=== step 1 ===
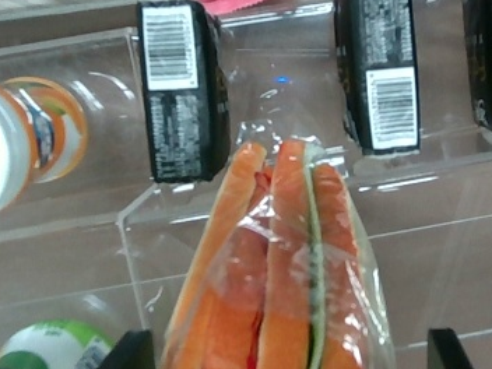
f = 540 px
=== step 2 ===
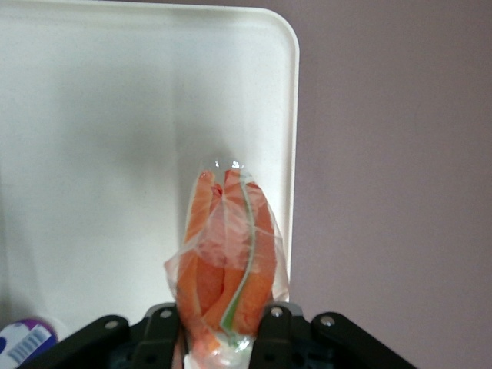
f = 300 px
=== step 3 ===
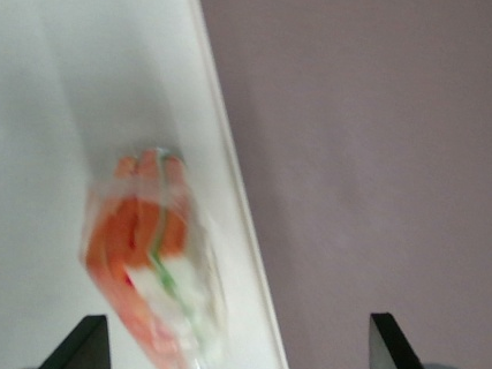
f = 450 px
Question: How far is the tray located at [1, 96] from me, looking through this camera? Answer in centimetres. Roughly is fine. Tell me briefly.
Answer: Depth: 28 cm.

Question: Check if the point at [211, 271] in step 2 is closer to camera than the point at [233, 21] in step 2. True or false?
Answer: True.

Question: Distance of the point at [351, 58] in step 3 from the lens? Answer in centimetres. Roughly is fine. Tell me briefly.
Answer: About 29 cm from the camera.

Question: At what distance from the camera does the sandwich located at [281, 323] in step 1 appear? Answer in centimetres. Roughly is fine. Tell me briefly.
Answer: Approximately 14 cm.

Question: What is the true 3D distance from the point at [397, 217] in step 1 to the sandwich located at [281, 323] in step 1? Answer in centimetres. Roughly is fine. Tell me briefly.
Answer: I'd say 25 cm.

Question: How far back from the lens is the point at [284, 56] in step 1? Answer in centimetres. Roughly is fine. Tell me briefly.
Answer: 35 cm.

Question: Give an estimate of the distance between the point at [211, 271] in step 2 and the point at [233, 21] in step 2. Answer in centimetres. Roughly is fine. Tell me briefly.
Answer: It's about 20 cm.

